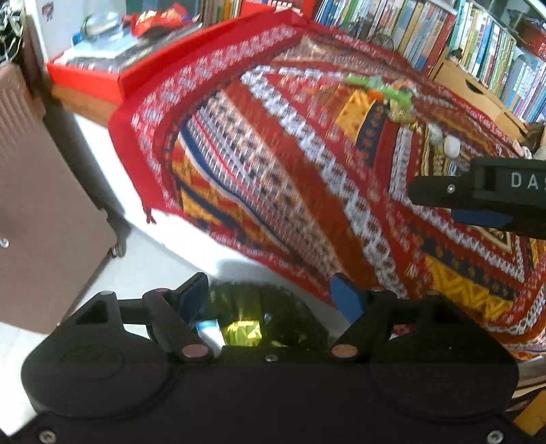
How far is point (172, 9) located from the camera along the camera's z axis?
13.64 inches

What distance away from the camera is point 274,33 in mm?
449

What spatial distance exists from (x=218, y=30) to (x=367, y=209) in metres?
0.421

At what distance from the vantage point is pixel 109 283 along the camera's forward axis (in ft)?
2.512

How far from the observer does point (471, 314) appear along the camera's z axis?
0.793ft

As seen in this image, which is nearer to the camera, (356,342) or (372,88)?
(356,342)

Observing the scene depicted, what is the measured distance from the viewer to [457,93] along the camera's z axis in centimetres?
52.2

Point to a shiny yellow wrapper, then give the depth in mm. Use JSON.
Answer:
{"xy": [243, 333], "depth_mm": 546}

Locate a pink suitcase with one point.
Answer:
(40, 211)

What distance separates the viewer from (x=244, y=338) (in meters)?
0.539

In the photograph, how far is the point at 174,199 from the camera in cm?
35.9

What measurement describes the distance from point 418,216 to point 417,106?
0.295 m

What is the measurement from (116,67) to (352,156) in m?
0.363

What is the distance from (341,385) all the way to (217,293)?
472 millimetres

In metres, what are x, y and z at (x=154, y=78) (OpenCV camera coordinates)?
(-0.169, -0.197, 0.301)

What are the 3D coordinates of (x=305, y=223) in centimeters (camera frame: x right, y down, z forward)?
(3.8, 0.9, 28.1)

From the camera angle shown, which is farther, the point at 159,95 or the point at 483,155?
the point at 483,155

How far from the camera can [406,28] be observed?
49.6 cm

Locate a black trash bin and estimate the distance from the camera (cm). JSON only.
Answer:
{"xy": [290, 314], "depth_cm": 48.5}

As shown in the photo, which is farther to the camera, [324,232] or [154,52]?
[154,52]
